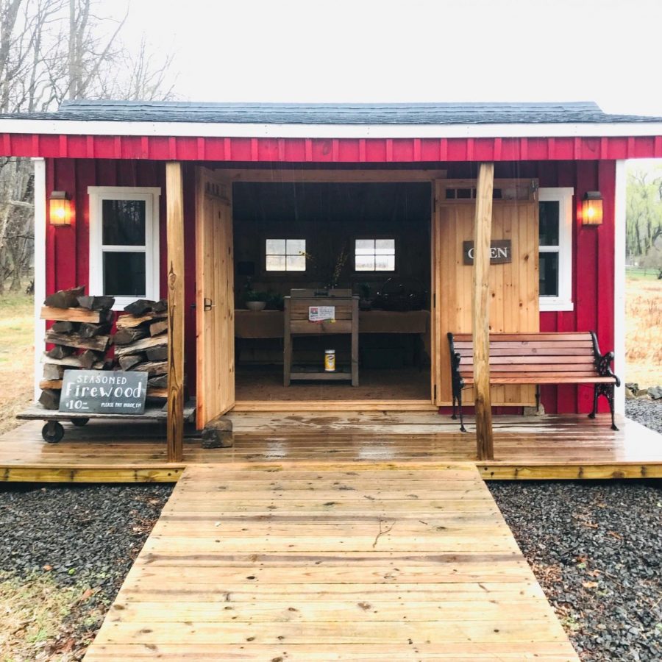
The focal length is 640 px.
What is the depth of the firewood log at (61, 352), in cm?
515.6
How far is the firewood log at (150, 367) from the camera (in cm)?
510.5
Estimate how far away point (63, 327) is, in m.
5.13
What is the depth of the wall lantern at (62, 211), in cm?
561.3
